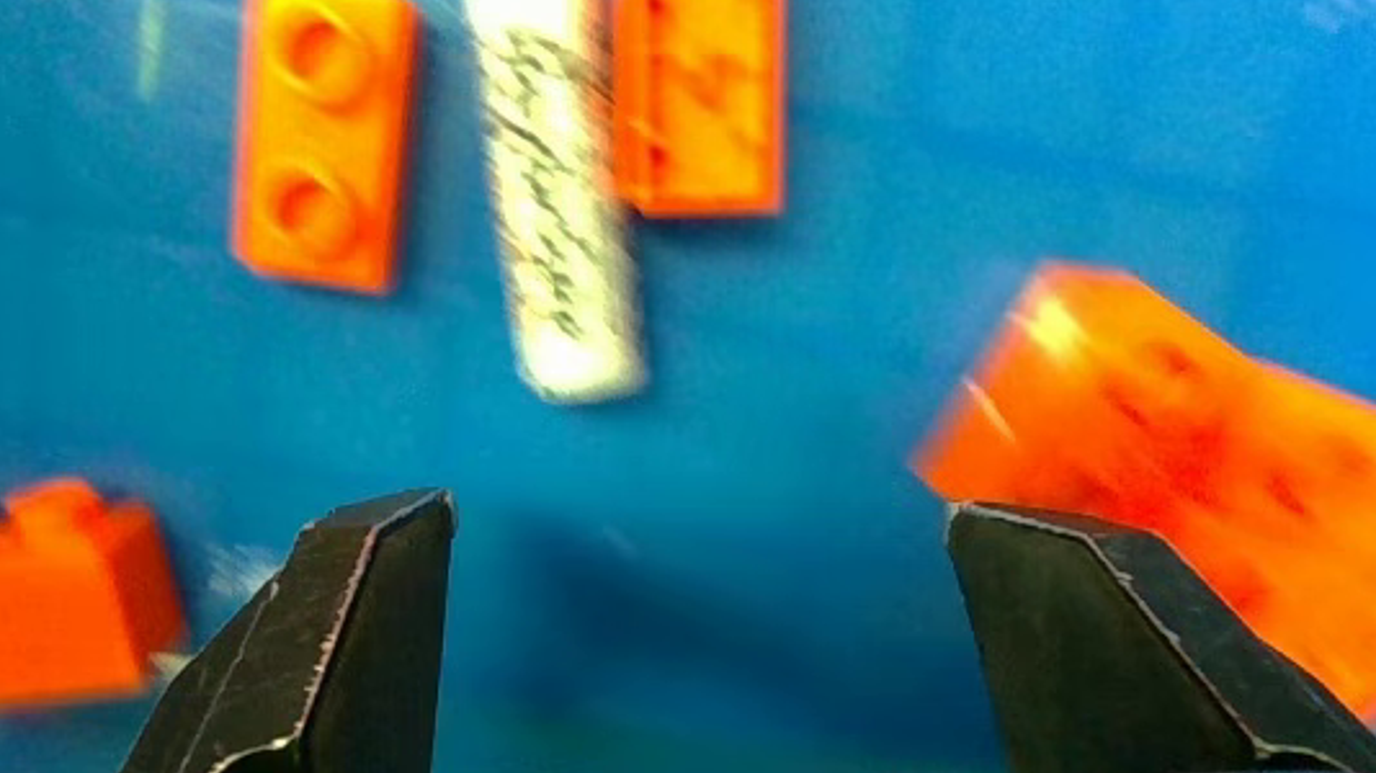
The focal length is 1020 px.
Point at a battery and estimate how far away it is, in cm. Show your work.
Position in the image: (552, 161)
Edges: (488, 172), (608, 158)
Apparent size = sqrt((608 - 488)**2 + (172 - 158)**2) = 121 px
Physical size ~ 1.3 cm
Distance = focal length * physical size / apparent size = 1020 * 1.3 / 121 = 11.0 cm
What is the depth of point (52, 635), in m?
0.116
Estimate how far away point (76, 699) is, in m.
0.127
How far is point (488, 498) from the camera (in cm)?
13.0
